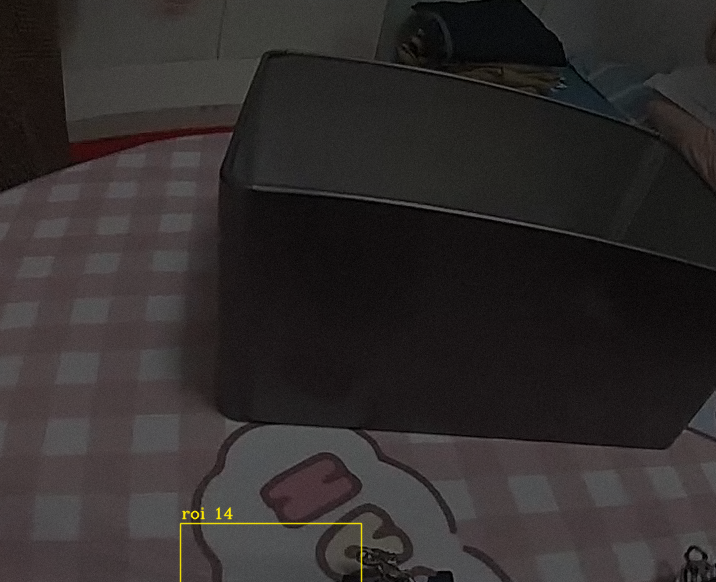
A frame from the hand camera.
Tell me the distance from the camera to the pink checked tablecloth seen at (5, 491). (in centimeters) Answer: 12.7 cm
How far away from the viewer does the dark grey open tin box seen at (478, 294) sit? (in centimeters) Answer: 13.2 cm
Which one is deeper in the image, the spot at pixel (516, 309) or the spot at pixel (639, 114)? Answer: the spot at pixel (639, 114)
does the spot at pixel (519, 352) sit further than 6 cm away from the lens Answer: yes
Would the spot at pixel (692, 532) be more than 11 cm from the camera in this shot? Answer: yes
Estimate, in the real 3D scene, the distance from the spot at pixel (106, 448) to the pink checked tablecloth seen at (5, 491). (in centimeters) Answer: 2.9 cm
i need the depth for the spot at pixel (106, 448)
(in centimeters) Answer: 14.2 cm
